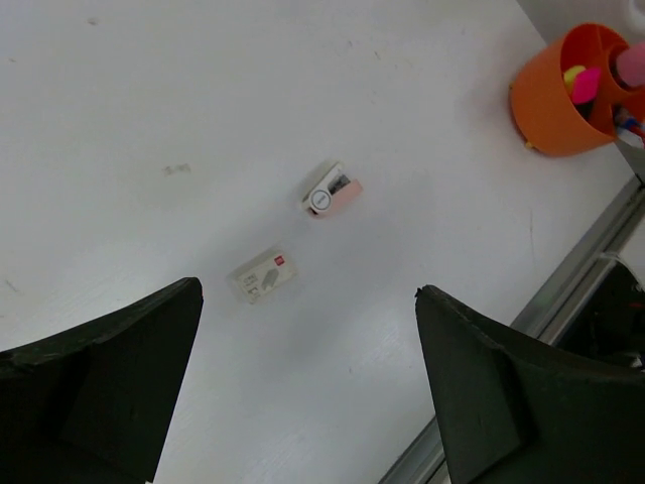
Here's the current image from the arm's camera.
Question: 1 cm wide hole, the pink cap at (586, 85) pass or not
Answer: no

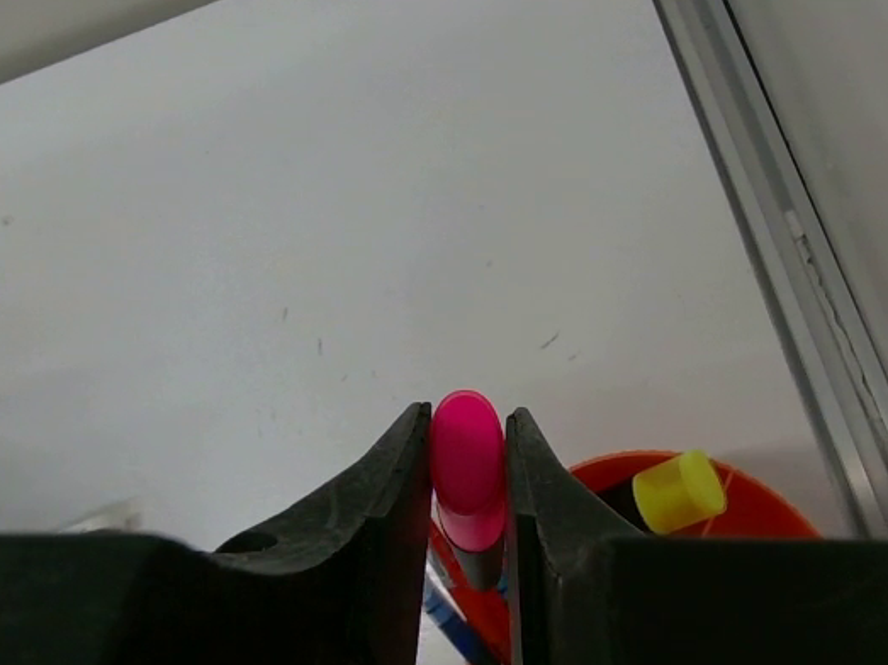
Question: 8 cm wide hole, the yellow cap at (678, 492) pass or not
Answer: yes

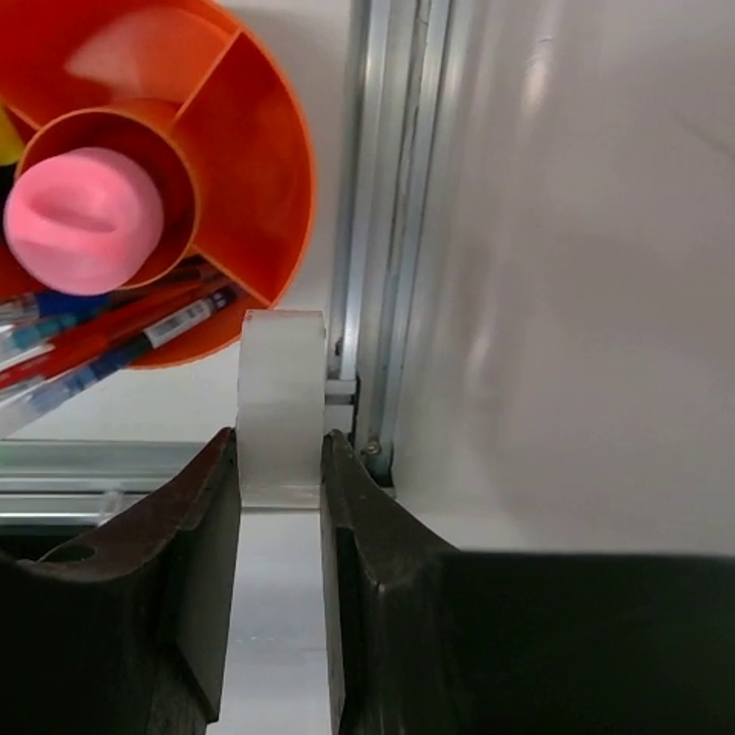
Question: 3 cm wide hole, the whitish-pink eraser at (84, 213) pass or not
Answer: no

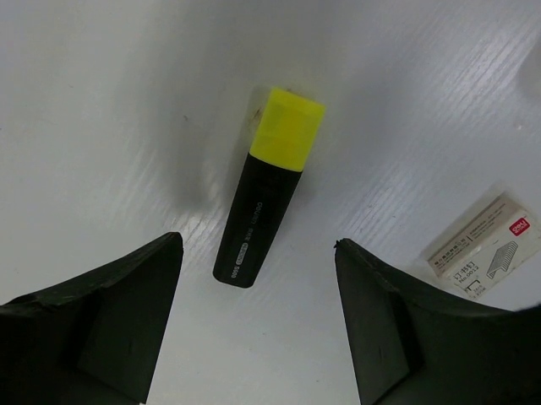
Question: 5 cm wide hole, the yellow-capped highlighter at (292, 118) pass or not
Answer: yes

